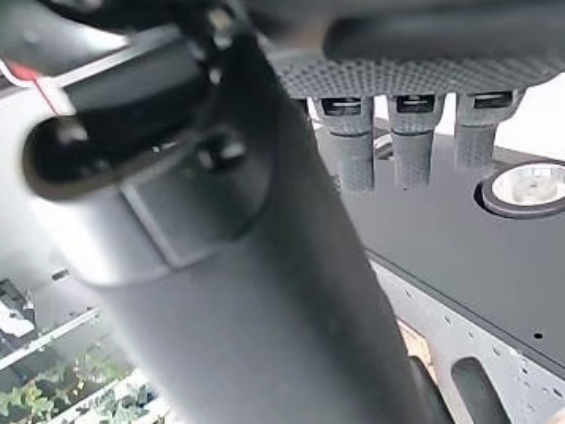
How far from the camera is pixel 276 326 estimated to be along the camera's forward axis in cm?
6.9

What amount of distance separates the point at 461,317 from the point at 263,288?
1.998ft

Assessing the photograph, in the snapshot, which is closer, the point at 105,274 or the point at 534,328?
the point at 105,274

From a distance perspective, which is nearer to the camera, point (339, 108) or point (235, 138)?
point (235, 138)

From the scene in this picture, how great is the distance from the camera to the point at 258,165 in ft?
0.20

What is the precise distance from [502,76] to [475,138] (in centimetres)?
6.9

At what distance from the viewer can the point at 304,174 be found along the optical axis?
69 mm

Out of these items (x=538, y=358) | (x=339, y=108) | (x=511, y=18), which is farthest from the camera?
(x=538, y=358)

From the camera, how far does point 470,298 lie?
0.63 m

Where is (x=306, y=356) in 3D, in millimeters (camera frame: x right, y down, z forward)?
(4, 22, 73)

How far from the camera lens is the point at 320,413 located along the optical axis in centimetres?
7.6

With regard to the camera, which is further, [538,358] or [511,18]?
[538,358]

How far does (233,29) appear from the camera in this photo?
6.2 cm

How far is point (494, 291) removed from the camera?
0.62 meters

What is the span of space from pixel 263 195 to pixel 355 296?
0.03 meters

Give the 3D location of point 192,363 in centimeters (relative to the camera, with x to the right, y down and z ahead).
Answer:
(-1.3, 2.2, 7.0)

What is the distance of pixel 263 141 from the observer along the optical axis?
0.06m

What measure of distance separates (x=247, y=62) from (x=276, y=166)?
1.3cm

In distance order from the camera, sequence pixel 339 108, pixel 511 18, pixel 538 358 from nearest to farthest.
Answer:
pixel 511 18
pixel 339 108
pixel 538 358

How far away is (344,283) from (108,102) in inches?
1.69

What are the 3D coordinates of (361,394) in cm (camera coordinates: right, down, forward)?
(1.4, 3.2, 8.1)

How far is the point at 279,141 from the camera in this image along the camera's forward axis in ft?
0.21
